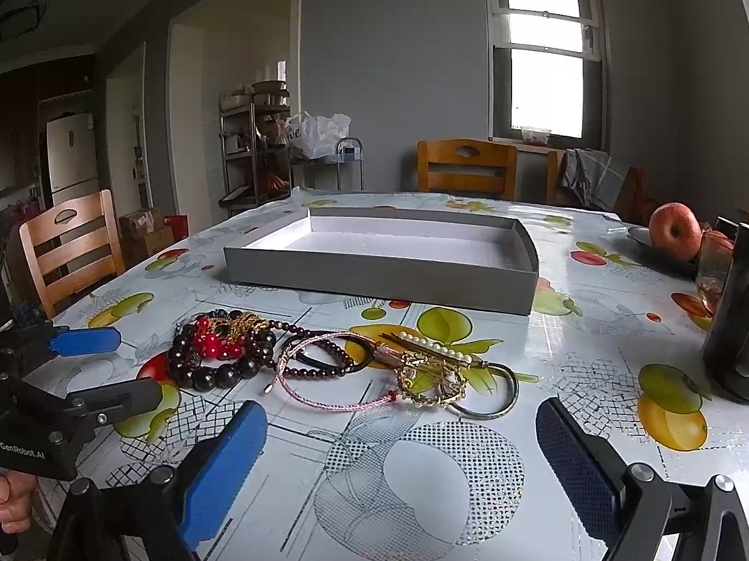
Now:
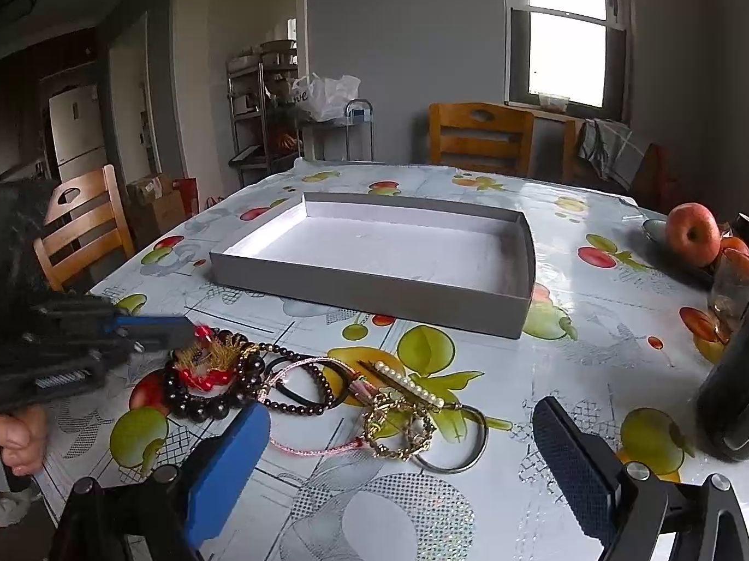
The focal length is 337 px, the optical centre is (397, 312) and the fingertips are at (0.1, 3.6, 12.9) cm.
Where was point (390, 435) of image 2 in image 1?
[424, 388]
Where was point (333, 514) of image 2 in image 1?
[373, 465]
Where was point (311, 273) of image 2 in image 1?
[330, 260]
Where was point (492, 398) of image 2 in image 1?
[515, 359]
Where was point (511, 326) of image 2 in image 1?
[522, 302]
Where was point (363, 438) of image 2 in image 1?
[396, 391]
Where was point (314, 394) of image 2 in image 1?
[335, 363]
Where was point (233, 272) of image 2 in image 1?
[247, 267]
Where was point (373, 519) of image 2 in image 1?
[417, 466]
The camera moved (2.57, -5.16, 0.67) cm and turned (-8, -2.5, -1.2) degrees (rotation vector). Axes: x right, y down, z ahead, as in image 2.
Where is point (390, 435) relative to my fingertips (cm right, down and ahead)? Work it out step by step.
In image 1: (424, 388)
Lens distortion: small
Corrected for the turn = (424, 388) rotated by (8, 2.5, 1.2) degrees = (437, 341)
Shift in y = 341 - 435 = -94 px
Pixels from centre = 341 - 312 = 29 px
Depth = (focal length · move down - pixels from centre · move ahead) / shift = (337 · (-5.16) - 29 · 0.67) / (-94) = (-1738.92 - 19.43) / (-94) = -1758.35 / (-94) = 18.7 cm
Right of the camera ≈ -0.4 cm
Down from the camera ≈ 7.2 cm
Offset = (right, down, depth) - fingertips = (-0.4, 7.2, 18.7) - (0.1, 3.6, 12.9) = (-0.5, 3.6, 5.8) cm
Between the fingers? no
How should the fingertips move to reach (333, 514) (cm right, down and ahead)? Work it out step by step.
In image 1: (373, 465)
Lens distortion: too large to triangulate
Depth by eye ≈ 14.3 cm
Right of the camera ≈ -3.2 cm
Down from the camera ≈ 10.0 cm
Offset = (right, down, depth) - fingertips = (-3.2, 10.0, 14.3) - (0.1, 3.6, 12.9) = (-3.3, 6.4, 1.4) cm
Between the fingers? no
